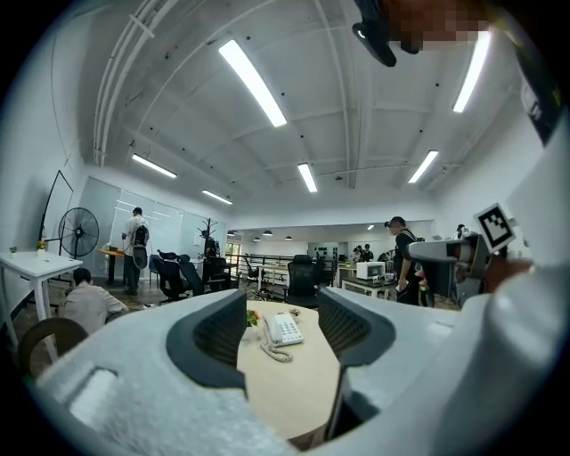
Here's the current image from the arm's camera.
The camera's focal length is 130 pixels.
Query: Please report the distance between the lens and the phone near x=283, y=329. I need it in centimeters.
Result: Close to 54 cm.
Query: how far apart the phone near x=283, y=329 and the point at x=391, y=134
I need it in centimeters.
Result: About 374 cm.
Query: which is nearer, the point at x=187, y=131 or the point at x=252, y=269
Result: The point at x=187, y=131 is closer.
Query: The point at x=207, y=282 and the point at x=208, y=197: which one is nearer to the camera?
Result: The point at x=207, y=282 is nearer the lens.
